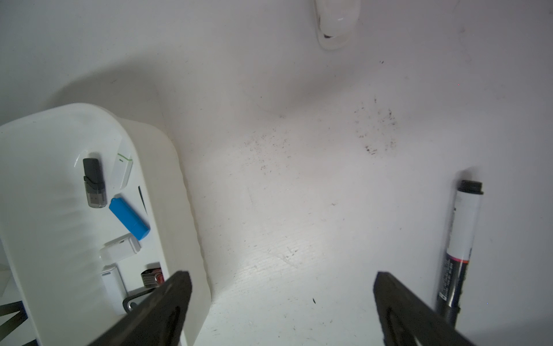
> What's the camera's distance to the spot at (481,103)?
0.164 m
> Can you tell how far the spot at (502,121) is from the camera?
0.164 m
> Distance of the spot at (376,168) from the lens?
0.183 m
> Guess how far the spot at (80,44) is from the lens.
0.207 m
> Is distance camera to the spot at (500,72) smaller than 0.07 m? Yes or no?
no
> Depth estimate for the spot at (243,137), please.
0.197 m
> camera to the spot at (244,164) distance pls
0.200 m
